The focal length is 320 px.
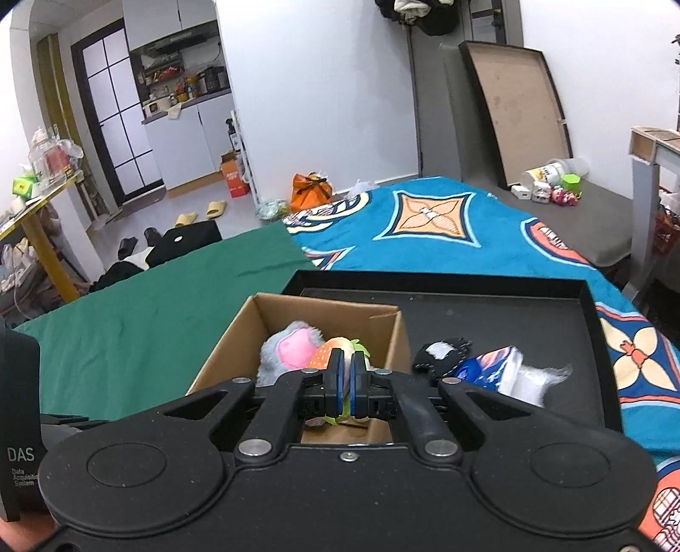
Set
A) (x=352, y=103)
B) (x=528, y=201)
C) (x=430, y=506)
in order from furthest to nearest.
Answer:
(x=352, y=103) > (x=528, y=201) > (x=430, y=506)

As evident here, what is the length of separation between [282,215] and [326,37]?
2.998ft

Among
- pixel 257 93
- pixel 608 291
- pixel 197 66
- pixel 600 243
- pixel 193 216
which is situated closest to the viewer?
pixel 608 291

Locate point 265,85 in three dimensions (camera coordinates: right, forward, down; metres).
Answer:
(-0.393, 1.247, -0.904)

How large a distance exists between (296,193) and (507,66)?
3.521 feet

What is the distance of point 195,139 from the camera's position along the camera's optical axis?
221.7 cm

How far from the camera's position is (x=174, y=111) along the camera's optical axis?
200.0cm

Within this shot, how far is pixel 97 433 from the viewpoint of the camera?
1.86 inches

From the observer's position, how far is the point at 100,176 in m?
2.340

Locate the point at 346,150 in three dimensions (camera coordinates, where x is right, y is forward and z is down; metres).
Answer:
(-0.014, 1.554, -0.670)

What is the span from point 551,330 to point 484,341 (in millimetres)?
90

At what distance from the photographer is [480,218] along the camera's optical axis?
541mm

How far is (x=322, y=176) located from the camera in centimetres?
143.8

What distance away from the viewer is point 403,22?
1.082m

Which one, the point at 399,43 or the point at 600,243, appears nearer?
the point at 600,243

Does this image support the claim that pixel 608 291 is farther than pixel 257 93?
No

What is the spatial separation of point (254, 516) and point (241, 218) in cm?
188.3

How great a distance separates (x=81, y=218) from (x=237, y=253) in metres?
2.786

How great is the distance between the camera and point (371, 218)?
607 mm

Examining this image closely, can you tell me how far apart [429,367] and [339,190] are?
1.460 meters

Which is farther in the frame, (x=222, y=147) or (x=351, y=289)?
(x=222, y=147)

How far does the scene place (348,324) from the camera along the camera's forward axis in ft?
0.963

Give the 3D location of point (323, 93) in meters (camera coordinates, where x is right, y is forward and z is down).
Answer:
(-0.124, 1.349, -0.904)
